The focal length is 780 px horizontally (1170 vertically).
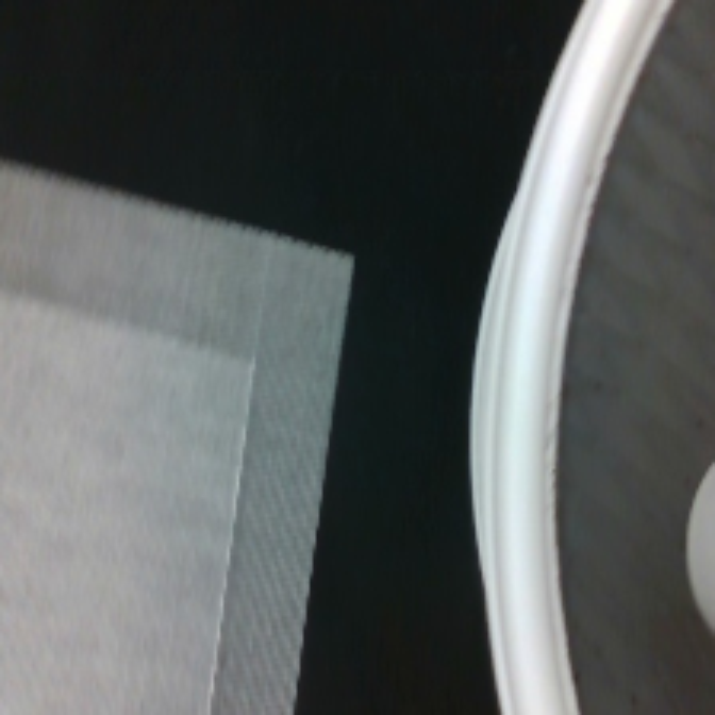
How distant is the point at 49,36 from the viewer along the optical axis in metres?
0.415

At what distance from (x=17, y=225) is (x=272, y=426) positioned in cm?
15.2

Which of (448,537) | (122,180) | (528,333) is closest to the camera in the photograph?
(528,333)

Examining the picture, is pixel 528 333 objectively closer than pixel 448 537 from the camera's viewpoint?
Yes

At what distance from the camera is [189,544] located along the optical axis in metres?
0.395

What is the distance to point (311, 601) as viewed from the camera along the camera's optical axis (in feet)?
1.271

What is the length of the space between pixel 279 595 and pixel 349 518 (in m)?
0.043

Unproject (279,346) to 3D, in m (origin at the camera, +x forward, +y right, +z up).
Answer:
(0.395, -0.045, 0.004)

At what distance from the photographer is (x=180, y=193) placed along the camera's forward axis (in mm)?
404

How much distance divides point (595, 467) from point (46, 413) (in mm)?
301

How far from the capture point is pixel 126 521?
400 millimetres

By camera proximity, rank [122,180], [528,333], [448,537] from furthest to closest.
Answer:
1. [122,180]
2. [448,537]
3. [528,333]

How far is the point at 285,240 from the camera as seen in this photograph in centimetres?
39.7

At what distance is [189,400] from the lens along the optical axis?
399 millimetres

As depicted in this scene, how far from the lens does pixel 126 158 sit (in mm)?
408

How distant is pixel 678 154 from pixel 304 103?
0.229 metres

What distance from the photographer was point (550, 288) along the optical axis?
0.202 metres

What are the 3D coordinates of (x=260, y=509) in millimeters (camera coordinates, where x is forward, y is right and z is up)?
(392, -55, -50)

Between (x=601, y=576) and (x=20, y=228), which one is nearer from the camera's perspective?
(x=601, y=576)

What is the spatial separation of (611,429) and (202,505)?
242 millimetres

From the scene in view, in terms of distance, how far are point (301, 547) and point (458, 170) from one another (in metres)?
0.147

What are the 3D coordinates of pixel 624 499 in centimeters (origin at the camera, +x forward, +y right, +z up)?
(20.7, 6.7, -2.5)

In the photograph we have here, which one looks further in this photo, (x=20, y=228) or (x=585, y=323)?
(x=20, y=228)
